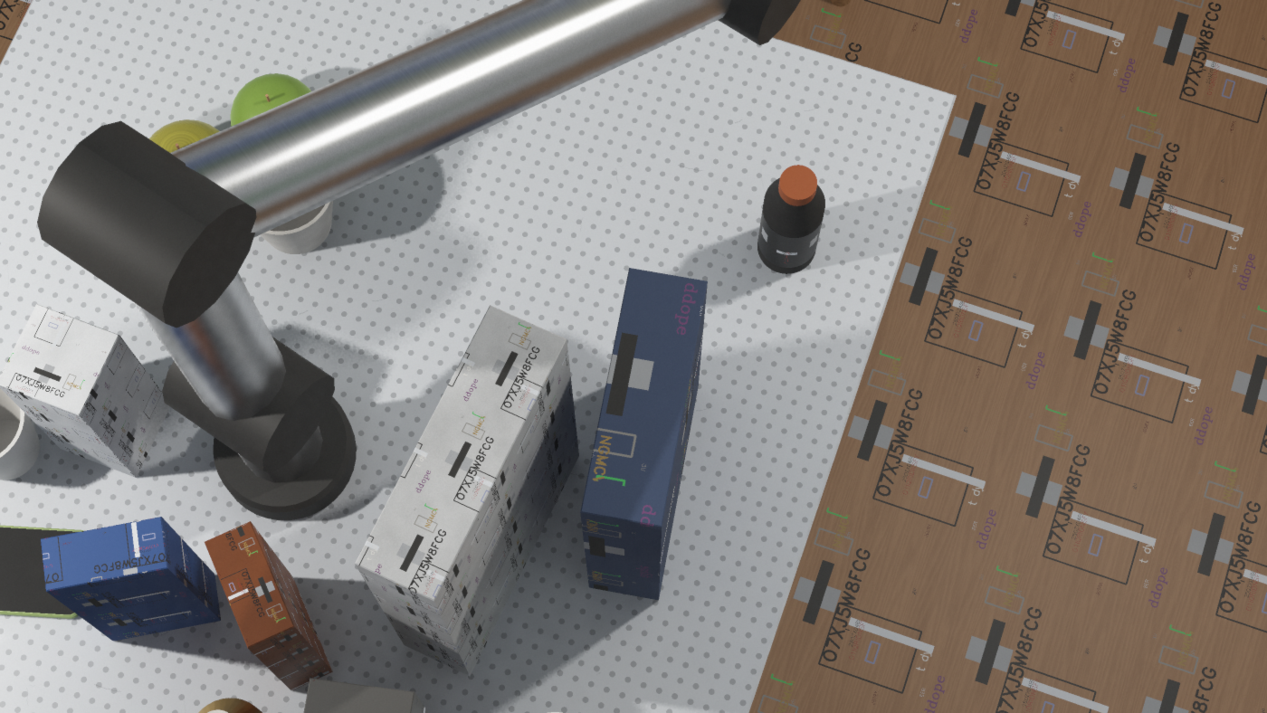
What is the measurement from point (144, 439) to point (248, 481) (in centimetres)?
9.8

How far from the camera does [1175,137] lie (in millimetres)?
2599

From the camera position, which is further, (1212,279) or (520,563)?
(1212,279)

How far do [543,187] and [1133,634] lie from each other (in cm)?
103.0

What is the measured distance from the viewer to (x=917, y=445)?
2.473 metres

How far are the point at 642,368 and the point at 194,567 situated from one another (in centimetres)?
39.5

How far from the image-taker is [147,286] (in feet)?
3.854

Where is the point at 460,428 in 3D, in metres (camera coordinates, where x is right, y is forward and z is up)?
(-0.118, 1.388, -0.049)

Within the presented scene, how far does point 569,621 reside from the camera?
1650mm

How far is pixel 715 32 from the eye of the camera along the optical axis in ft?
5.957

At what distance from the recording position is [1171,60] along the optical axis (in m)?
2.634

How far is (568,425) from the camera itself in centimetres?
157.5

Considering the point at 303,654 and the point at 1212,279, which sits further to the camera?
the point at 1212,279

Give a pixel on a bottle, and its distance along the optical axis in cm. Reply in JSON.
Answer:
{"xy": [791, 221], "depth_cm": 164.3}

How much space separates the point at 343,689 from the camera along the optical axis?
1.455 meters

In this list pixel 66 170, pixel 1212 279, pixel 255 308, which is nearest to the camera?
pixel 66 170

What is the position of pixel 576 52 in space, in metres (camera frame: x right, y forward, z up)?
(-0.037, 1.341, 0.200)

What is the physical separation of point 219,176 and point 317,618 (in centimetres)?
54.9
